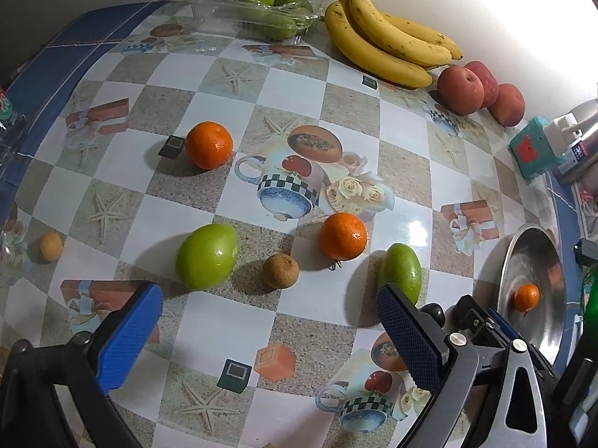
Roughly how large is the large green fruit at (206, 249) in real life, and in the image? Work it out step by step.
Actual size ~ 4.2 cm
Endpoints: (206, 225), (206, 289)
Size in pixels = 289 - 225 = 64 px
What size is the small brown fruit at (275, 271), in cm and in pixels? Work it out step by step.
Actual size ~ 2.5 cm
Endpoints: (262, 271), (299, 271)
Size in pixels = 299 - 262 = 37 px
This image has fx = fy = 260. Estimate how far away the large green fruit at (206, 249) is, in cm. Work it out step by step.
Distance = focal length * actual size / size in pixels = 260 * 4.2 / 64 = 17.1 cm
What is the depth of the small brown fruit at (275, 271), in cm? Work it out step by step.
Distance = focal length * actual size / size in pixels = 260 * 2.5 / 37 = 17.6 cm
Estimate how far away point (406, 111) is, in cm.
26.1
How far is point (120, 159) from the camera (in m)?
0.215
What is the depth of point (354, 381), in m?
0.159
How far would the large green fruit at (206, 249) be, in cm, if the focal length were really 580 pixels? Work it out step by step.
Distance = focal length * actual size / size in pixels = 580 * 4.2 / 64 = 38.1 cm
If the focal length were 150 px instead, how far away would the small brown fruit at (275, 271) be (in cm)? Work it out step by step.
Distance = focal length * actual size / size in pixels = 150 * 2.5 / 37 = 10.1 cm
